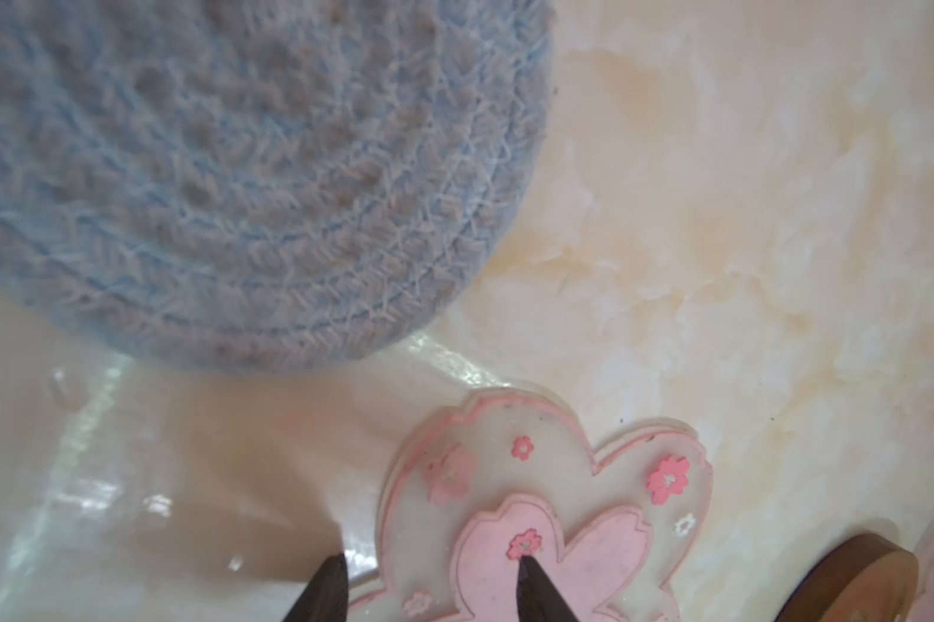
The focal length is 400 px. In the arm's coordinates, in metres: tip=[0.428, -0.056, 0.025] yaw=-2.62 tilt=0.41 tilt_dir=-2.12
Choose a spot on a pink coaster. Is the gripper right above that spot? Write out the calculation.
Pink coaster: at (500, 489)
Spot straight below the gripper: (419, 542)
Offset right in the image: about 0.024 m
Offset up in the image: about 0.009 m
Image right, in the arm's axes = (cos(yaw), sin(yaw)) = (cos(-2.62), sin(-2.62)) = (-0.867, -0.498)
Image up, in the arm's axes = (-sin(yaw), cos(yaw)) = (0.498, -0.867)
Move = offset right * image right + offset up * image up = 0.024 * (-0.867, -0.498) + 0.009 * (0.498, -0.867) = (-0.016, -0.020) m
Target = tip + move = (0.428, -0.056) + (-0.016, -0.020) = (0.412, -0.076) m
Distance to move = sqrt((-0.016)^2 + (-0.020)^2) = 0.026 m
Lined up (within 0.02 m)? 0.026 >= 0.02, so no
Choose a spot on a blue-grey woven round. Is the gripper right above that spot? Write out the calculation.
Blue-grey woven round: at (232, 181)
Spot straight below the gripper: (419, 542)
Offset right in the image: about -0.034 m
Offset up in the image: about 0.082 m
Image right, in the arm's axes = (cos(yaw), sin(yaw)) = (cos(-2.62), sin(-2.62)) = (-0.867, -0.498)
Image up, in the arm's axes = (-sin(yaw), cos(yaw)) = (0.498, -0.867)
Move = offset right * image right + offset up * image up = -0.034 * (-0.867, -0.498) + 0.082 * (0.498, -0.867) = (0.070, -0.054) m
Target = tip + move = (0.428, -0.056) + (0.070, -0.054) = (0.498, -0.110) m
Distance to move = sqrt(0.070^2 + (-0.054)^2) = 0.088 m
Lined up (within 0.02 m)? 0.088 >= 0.02, so no
